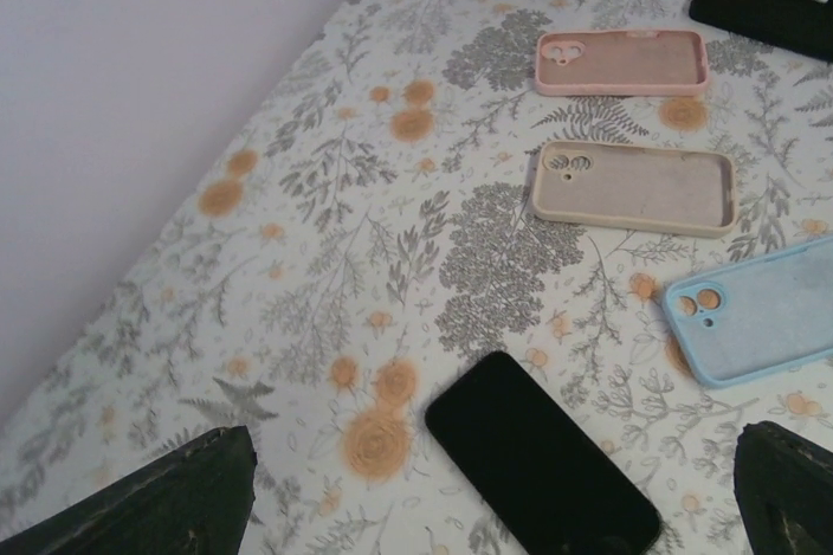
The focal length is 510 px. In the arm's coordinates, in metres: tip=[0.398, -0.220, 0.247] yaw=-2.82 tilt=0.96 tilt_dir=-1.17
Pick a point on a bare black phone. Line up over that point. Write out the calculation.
Bare black phone: pixel (573, 508)
Spot straight below the gripper: (536, 529)
Error right in the image ≈ 0.022 m
Error up in the image ≈ 0.011 m
Image right, in the arm's axes = (cos(yaw), sin(yaw)) = (cos(-2.82), sin(-2.82)) = (-0.949, -0.316)
Image up, in the arm's axes = (-sin(yaw), cos(yaw)) = (0.316, -0.949)
Move = error right · image right + error up · image up = 0.022 · (-0.949, -0.316) + 0.011 · (0.316, -0.949) = (-0.017, -0.017) m
New position = tip + move = (0.398, -0.220) + (-0.017, -0.017) = (0.381, -0.237) m
Length of the move = √((-0.017)² + (-0.017)²) = 0.024 m
Already lined up (within 0.02 m)? 0.024 ≥ 0.02, so no
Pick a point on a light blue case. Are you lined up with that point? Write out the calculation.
Light blue case: pixel (817, 299)
Spot straight below the gripper: (536, 529)
Error right in the image ≈ 0.198 m
Error up in the image ≈ 0.139 m
Image right, in the arm's axes = (cos(yaw), sin(yaw)) = (cos(-2.82), sin(-2.82)) = (-0.949, -0.316)
Image up, in the arm's axes = (-sin(yaw), cos(yaw)) = (0.316, -0.949)
Move = error right · image right + error up · image up = 0.198 · (-0.949, -0.316) + 0.139 · (0.316, -0.949) = (-0.144, -0.194) m
New position = tip + move = (0.398, -0.220) + (-0.144, -0.194) = (0.254, -0.414) m
Length of the move = √((-0.144)² + (-0.194)²) = 0.242 m
Lined up (within 0.02 m)? 0.242 ≥ 0.02, so no
